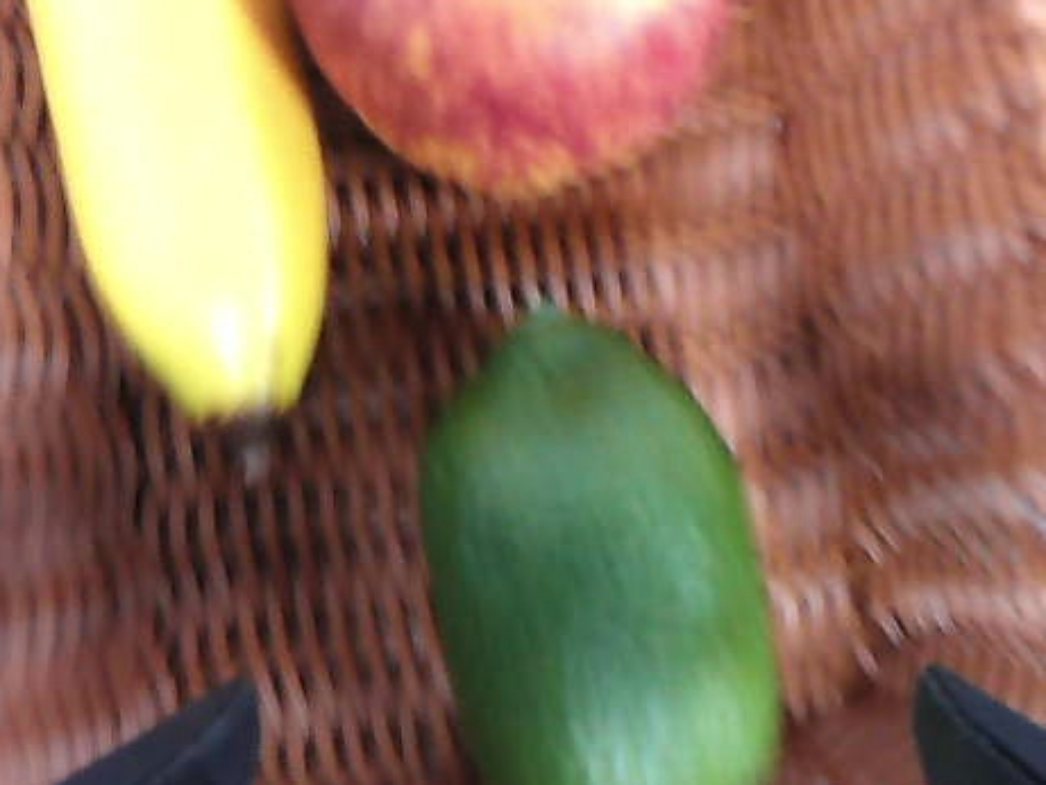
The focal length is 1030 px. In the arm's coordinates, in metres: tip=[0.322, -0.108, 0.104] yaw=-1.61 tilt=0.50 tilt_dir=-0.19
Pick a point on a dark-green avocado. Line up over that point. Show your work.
Dark-green avocado: at (597, 593)
Going straight down, the gripper lands at: (587, 689)
Gap right in the image ≈ 0.001 m
Gap up in the image ≈ 0.013 m
Image right, in the arm's axes = (cos(yaw), sin(yaw)) = (cos(-1.61), sin(-1.61)) = (-0.039, -0.999)
Image up, in the arm's axes = (-sin(yaw), cos(yaw)) = (0.999, -0.039)
Move = gap right × image right + gap up × image up = 0.001 × (-0.039, -0.999) + 0.013 × (0.999, -0.039) = (0.013, -0.002) m
Target = tip + move = (0.322, -0.108) + (0.013, -0.002) = (0.335, -0.110) m
Distance to move = √(0.013² + (-0.002)²) = 0.013 m
Lined up before moving (within 0.02 m)? 0.013 < 0.02, so yes
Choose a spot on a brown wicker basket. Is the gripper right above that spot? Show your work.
Brown wicker basket: at (938, 364)
Going straight down, the gripper lands at: (587, 689)
Gap right in the image ≈ 0.063 m
Gap up in the image ≈ 0.053 m
Image right, in the arm's axes = (cos(yaw), sin(yaw)) = (cos(-1.61), sin(-1.61)) = (-0.039, -0.999)
Image up, in the arm's axes = (-sin(yaw), cos(yaw)) = (0.999, -0.039)
Move = gap right × image right + gap up × image up = 0.063 × (-0.039, -0.999) + 0.053 × (0.999, -0.039) = (0.050, -0.065) m
Target = tip + move = (0.322, -0.108) + (0.050, -0.065) = (0.372, -0.173) m
Distance to move = √(0.050² + (-0.065)²) = 0.082 m
Lined up (within 0.02 m)? 0.082 ≥ 0.02, so no
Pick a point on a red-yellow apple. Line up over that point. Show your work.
Red-yellow apple: at (509, 26)
Going straight down, the gripper lands at: (587, 689)
Gap right in the image ≈ -0.011 m
Gap up in the image ≈ 0.090 m
Image right, in the arm's axes = (cos(yaw), sin(yaw)) = (cos(-1.61), sin(-1.61)) = (-0.039, -0.999)
Image up, in the arm's axes = (-sin(yaw), cos(yaw)) = (0.999, -0.039)
Move = gap right × image right + gap up × image up = -0.011 × (-0.039, -0.999) + 0.090 × (0.999, -0.039) = (0.090, 0.007) m
Target = tip + move = (0.322, -0.108) + (0.090, 0.007) = (0.412, -0.101) m
Distance to move = √(0.090² + 0.007²) = 0.090 m
Lined up before moving (within 0.02 m)? 0.090 ≥ 0.02, so no
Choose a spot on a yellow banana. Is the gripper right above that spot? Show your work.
Yellow banana: at (169, 137)
Going straight down, the gripper lands at: (587, 689)
Gap right in the image ≈ -0.061 m
Gap up in the image ≈ 0.081 m
Image right, in the arm's axes = (cos(yaw), sin(yaw)) = (cos(-1.61), sin(-1.61)) = (-0.039, -0.999)
Image up, in the arm's axes = (-sin(yaw), cos(yaw)) = (0.999, -0.039)
Move = gap right × image right + gap up × image up = -0.061 × (-0.039, -0.999) + 0.081 × (0.999, -0.039) = (0.083, 0.058) m
Target = tip + move = (0.322, -0.108) + (0.083, 0.058) = (0.405, -0.050) m
Distance to move = √(0.083² + 0.058²) = 0.101 m
Lined up (within 0.02 m)? 0.101 ≥ 0.02, so no
